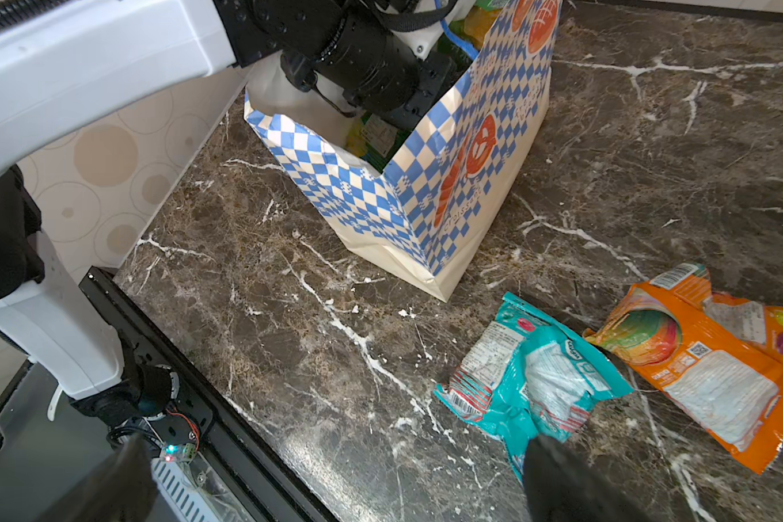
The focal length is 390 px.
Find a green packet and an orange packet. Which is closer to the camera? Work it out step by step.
Green packet: pixel (530, 380), depth ≈ 36.8 cm
Orange packet: pixel (733, 355), depth ≈ 30.8 cm
Compare the depths: 30.8 < 36.8
Closer to the camera: orange packet
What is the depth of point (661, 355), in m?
0.329
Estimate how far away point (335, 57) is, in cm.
26.8
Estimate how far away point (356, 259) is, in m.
0.528
